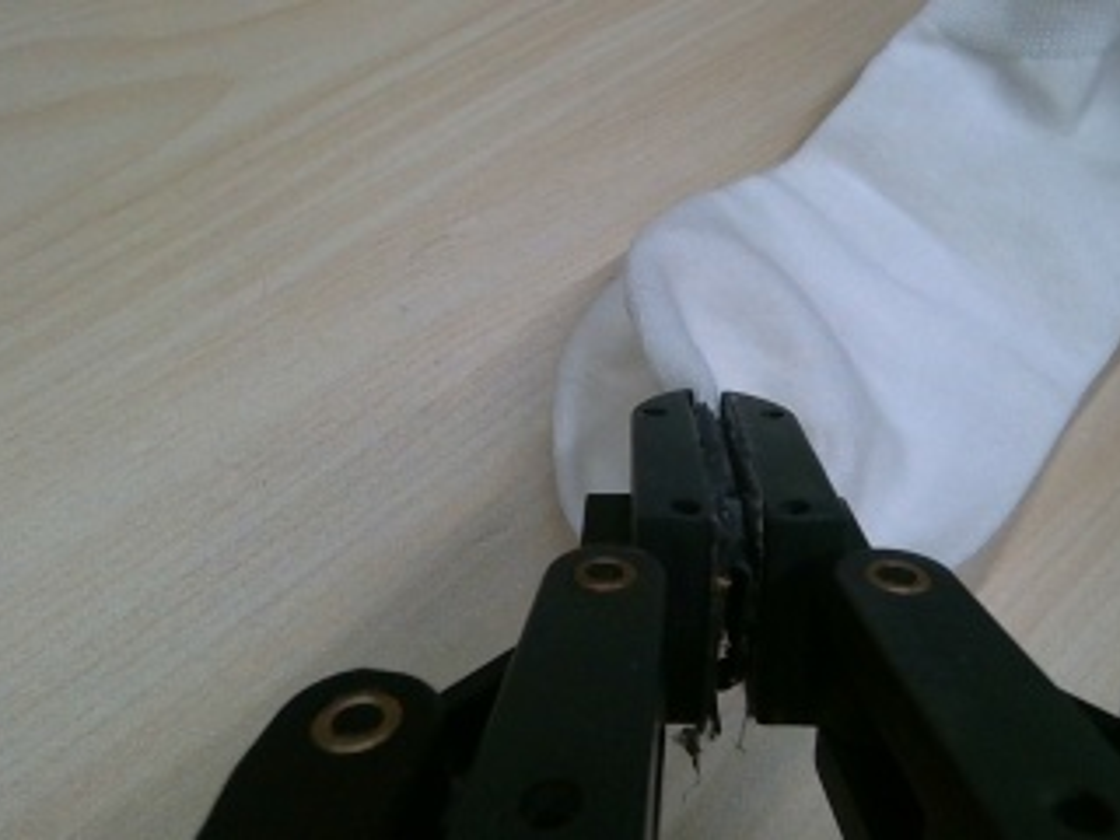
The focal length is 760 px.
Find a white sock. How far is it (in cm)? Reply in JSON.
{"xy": [904, 288], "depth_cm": 15.4}
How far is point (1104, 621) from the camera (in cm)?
14.0
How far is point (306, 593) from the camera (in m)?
0.116
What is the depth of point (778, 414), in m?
0.097
